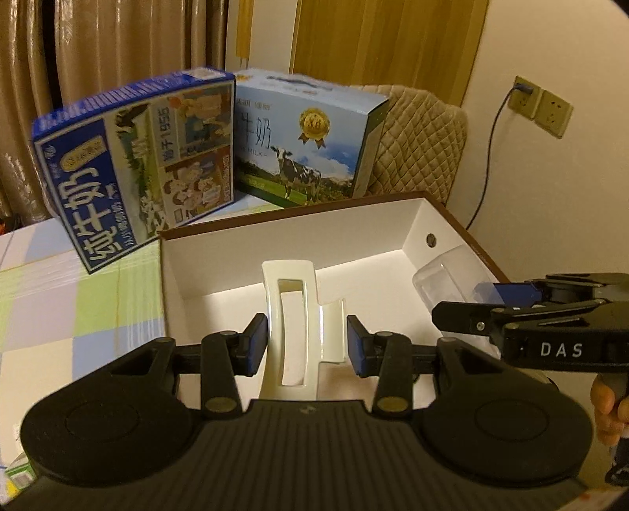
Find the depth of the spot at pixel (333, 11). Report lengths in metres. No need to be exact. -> 0.41 metres
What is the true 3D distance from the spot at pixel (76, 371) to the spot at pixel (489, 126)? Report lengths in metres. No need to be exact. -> 0.97 metres
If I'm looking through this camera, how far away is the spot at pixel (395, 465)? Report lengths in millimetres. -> 42 millimetres
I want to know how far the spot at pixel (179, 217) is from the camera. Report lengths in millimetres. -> 432 millimetres
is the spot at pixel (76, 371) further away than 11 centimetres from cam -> Yes
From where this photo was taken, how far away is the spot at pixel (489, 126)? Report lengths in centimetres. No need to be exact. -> 62 centimetres
